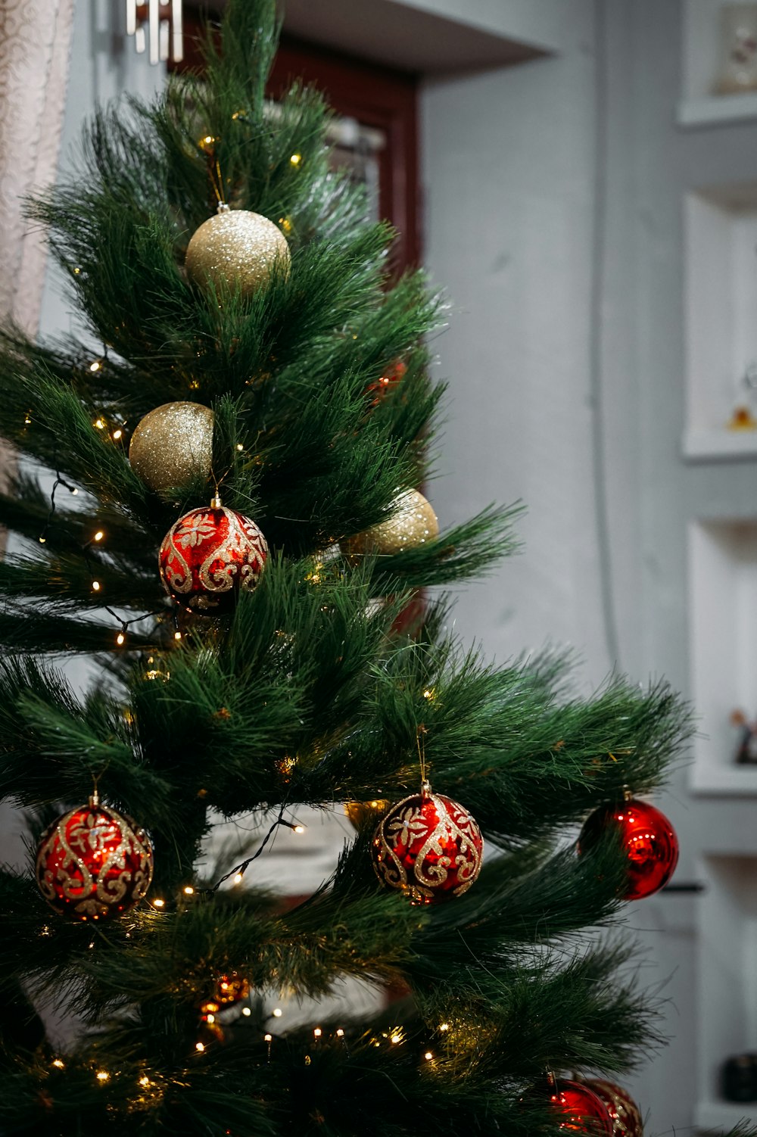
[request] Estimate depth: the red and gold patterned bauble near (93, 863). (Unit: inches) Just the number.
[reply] 54.7
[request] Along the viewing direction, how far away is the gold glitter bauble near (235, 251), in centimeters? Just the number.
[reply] 156.1
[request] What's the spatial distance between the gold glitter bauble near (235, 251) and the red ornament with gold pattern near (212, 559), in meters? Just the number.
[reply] 0.261
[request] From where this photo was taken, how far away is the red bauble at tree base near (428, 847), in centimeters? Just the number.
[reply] 145.0
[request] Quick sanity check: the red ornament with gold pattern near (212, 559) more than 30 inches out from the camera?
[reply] yes
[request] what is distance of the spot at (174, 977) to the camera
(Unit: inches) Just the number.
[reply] 54.8
